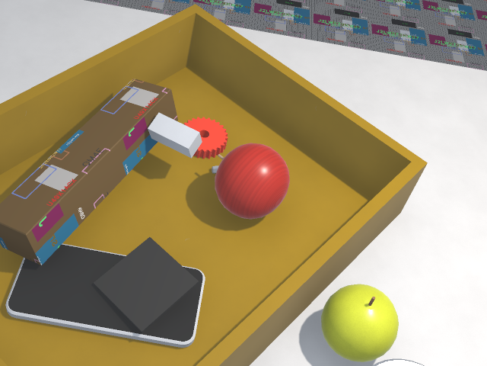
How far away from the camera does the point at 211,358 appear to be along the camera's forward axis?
47.8 cm

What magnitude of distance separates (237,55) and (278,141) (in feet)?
0.327

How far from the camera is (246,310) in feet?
1.938

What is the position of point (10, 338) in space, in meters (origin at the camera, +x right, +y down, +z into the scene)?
(-0.183, 0.121, 0.540)

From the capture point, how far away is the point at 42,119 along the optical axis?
0.640 m

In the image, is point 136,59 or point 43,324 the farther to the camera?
point 136,59

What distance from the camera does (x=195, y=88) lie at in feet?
2.501

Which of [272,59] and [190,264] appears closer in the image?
[190,264]

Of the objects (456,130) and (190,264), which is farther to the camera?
(456,130)

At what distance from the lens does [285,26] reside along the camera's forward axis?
2125 millimetres

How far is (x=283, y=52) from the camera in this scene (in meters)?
0.834

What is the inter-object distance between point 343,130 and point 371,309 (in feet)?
0.653

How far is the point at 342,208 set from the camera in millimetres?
684

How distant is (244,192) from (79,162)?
5.72 inches

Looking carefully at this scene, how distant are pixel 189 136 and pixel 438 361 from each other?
294 mm

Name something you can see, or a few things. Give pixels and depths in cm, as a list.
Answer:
- gear (209, 136): 70.2 cm
- phone (86, 306): 56.0 cm

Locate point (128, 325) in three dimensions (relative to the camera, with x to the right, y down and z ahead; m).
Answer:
(-0.093, 0.115, 0.554)

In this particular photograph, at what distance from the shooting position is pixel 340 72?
0.828 m
